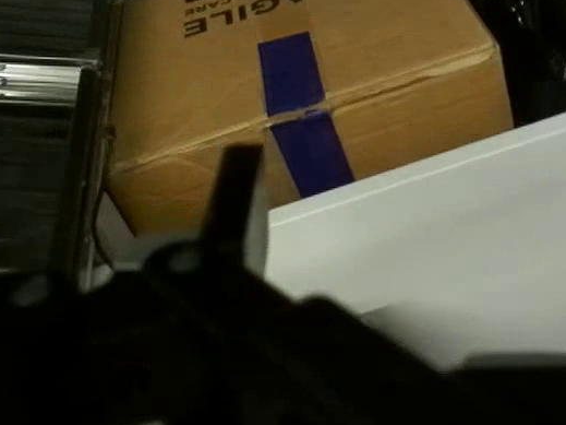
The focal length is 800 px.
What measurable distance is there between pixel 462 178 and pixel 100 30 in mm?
354

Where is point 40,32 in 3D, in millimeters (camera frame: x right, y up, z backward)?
(-202, 152, -687)

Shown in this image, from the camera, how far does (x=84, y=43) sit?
0.684 m

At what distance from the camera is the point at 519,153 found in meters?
0.550

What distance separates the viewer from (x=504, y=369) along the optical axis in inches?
3.70

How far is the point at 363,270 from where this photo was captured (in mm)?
573

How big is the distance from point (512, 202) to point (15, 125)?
1.196ft

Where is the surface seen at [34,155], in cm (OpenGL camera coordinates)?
(-17.2, 4.1, -57.7)

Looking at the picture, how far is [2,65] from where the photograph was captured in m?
0.639

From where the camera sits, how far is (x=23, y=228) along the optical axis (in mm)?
523

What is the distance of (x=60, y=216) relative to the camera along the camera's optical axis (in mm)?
531

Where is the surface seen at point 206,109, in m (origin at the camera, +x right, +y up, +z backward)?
(-0.061, 0.084, -0.659)

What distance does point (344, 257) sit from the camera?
564 millimetres

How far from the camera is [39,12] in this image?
0.712 meters
